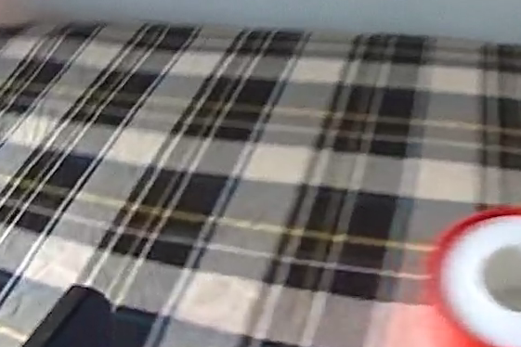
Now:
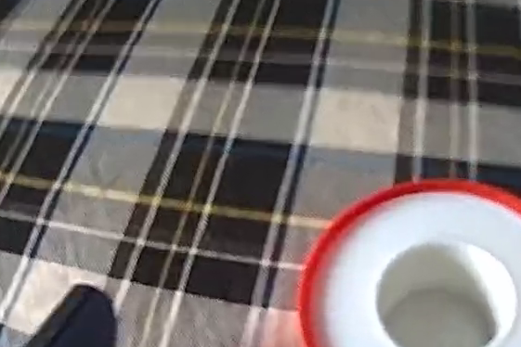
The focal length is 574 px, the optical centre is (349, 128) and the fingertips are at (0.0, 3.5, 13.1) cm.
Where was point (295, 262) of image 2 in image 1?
[410, 273]
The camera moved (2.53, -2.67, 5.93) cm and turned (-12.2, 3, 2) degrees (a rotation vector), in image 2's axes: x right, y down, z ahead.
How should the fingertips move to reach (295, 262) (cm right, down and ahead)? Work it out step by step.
In image 1: (410, 273)
Lens distortion: small
With the camera's turn undone = (410, 273) rotated by (12.2, -3, -2) degrees = (381, 146)
Disparity in y = 146 − 262 = -116 px
Pixels from centre = 146 − 128 = 18 px
Depth = (focal length × move down − pixels from centre × move ahead) ÷ disparity = (574 × (-2.67) − 18 × 5.93) ÷ (-116) = (-1532.58 − 106.74) ÷ (-116) = -1639.32 ÷ (-116) = 14.1 cm
Right of the camera = (x − centre x) × depth ÷ focal length = (295 − 349) × 14.1 ÷ 574 = -1.3 cm
Down from the camera = (y − centre y) × depth ÷ focal length = (262 − 128) × 14.1 ÷ 574 = 3.3 cm
Offset = (right, down, depth) − fingertips = (-1.3, 3.3, 14.1) − (0.0, 3.5, 13.1) = (-1.3, -0.2, 1.0) cm
If I closed now, would that point be between the fingertips? maybe
